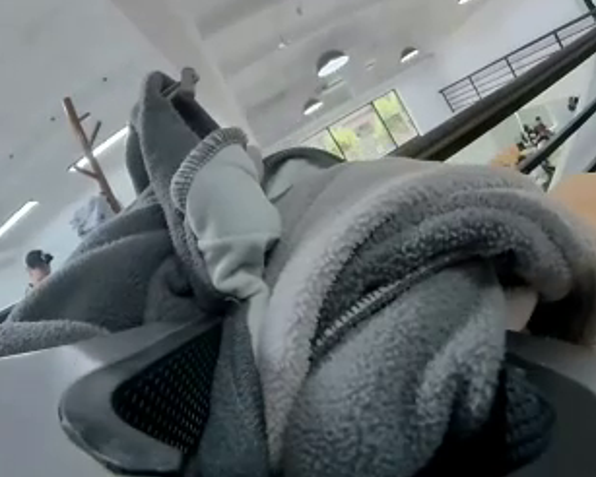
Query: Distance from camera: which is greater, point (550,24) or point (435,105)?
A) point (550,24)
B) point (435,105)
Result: B
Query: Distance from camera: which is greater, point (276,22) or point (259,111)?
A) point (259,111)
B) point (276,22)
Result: A
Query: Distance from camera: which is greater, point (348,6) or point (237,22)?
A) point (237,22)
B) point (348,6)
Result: B
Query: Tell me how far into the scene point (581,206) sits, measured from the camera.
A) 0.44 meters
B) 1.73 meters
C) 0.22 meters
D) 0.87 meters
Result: A
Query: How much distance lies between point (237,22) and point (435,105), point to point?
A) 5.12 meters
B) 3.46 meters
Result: A
